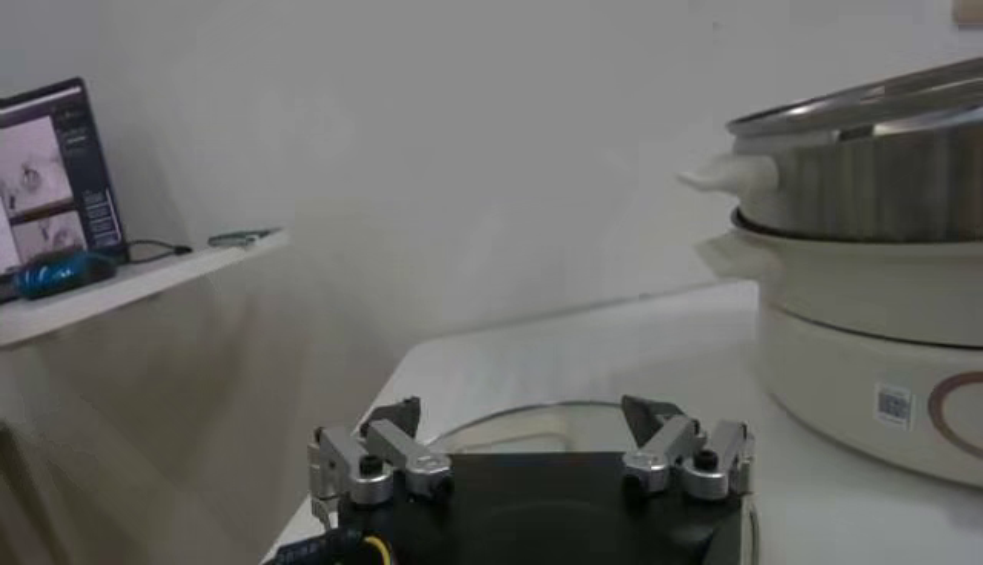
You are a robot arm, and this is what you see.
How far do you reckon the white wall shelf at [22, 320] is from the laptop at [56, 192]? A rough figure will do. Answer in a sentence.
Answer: Measured point to point, the white wall shelf at [22, 320] and the laptop at [56, 192] are 47 cm apart.
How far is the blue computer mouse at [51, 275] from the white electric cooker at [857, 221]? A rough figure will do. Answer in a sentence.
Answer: distance from the blue computer mouse at [51, 275] to the white electric cooker at [857, 221] is roughly 63 cm
